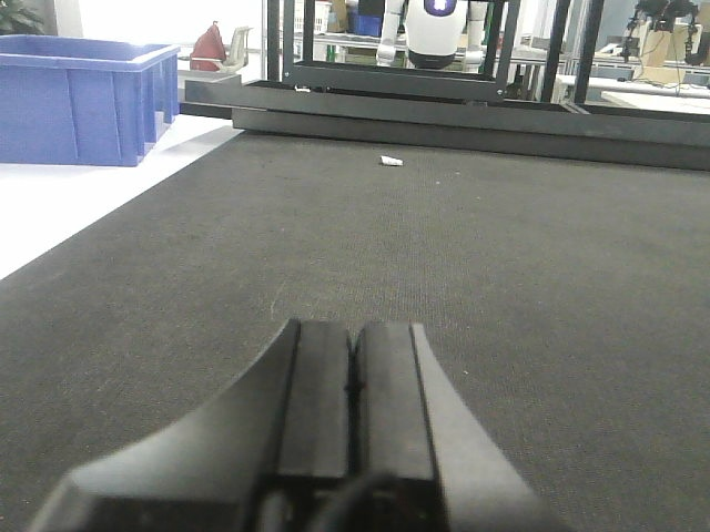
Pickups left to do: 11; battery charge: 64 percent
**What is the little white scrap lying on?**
The dark grey mat or tabletop

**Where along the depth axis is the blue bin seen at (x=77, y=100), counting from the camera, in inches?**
32 inches.

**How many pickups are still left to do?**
11 pickups

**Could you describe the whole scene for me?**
A gripper with dark fingers reaches out over a wide, dark grey surface that is mostly bare. Beyond it are a plastic tub, a black metal frame and a white robot. The background looks like a workshop or lab with cluttered tables.

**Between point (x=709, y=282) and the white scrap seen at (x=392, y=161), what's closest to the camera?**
Point (x=709, y=282).

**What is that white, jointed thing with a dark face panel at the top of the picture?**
It looks like a white robot with two arms.

